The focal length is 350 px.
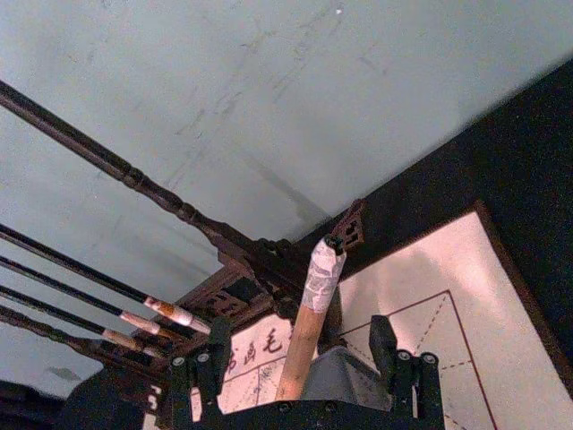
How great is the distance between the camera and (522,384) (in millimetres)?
187

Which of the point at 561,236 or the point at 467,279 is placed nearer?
the point at 561,236

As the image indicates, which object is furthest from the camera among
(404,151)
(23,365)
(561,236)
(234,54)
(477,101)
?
(23,365)

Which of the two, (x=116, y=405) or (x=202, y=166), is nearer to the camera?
(x=202, y=166)

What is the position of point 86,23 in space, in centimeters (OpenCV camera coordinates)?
(-15.6, -15.1, 27.5)

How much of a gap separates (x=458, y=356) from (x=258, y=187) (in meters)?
0.249

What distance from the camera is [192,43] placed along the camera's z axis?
0.283m

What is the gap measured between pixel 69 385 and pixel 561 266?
1000 mm

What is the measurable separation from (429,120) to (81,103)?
1.058ft

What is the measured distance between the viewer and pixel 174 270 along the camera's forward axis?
19.74 inches

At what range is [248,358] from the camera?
1.231 feet

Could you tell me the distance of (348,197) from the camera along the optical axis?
393 millimetres

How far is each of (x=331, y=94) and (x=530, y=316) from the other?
0.727ft

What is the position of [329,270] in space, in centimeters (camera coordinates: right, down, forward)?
(2.0, 2.4, 15.5)

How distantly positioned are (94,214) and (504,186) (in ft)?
1.406

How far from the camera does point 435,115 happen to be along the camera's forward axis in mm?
320

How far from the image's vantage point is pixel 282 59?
0.954 feet

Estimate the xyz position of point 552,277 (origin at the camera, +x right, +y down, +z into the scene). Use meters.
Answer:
(0.157, 0.036, 0.204)

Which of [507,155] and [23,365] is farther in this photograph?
[23,365]

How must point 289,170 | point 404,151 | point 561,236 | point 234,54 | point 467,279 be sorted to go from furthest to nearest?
point 289,170 > point 404,151 > point 234,54 > point 467,279 > point 561,236

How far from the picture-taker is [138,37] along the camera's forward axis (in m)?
0.281

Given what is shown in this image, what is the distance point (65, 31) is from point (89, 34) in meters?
0.018

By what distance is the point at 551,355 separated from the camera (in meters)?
0.182
